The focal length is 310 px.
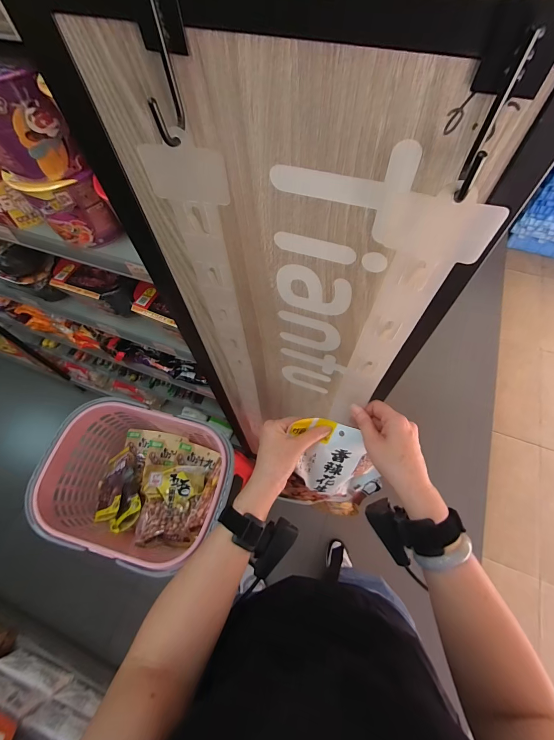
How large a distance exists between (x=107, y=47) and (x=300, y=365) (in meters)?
0.369

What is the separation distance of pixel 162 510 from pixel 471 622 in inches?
25.45

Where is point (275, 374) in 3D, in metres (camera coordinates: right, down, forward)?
(-0.002, 0.008, 0.539)

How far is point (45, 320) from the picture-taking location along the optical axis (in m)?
0.944

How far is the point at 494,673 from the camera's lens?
28.6 centimetres

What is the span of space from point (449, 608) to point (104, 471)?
0.842 m

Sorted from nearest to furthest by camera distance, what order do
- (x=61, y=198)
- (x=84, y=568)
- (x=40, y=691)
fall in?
1. (x=61, y=198)
2. (x=40, y=691)
3. (x=84, y=568)

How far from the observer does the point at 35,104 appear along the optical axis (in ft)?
1.128

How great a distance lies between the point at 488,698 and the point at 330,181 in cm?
45.8

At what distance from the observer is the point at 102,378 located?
1296 millimetres

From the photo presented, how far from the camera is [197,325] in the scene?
0.490 m

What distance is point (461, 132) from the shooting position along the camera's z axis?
0.566 ft

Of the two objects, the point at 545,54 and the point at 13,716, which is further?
the point at 13,716

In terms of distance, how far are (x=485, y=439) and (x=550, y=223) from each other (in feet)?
5.448

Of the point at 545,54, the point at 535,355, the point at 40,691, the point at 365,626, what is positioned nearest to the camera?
the point at 545,54

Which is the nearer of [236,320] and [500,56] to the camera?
[500,56]

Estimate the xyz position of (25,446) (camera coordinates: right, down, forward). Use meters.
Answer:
(-1.394, 0.423, 1.747)

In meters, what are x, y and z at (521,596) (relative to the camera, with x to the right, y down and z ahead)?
(1.040, 0.960, 1.337)

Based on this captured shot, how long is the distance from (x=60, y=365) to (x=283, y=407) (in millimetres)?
1190

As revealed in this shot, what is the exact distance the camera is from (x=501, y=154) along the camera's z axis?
0.573ft

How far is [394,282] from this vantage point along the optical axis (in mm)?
245

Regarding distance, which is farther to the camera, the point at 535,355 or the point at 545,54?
the point at 535,355

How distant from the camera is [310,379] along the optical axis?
506 millimetres
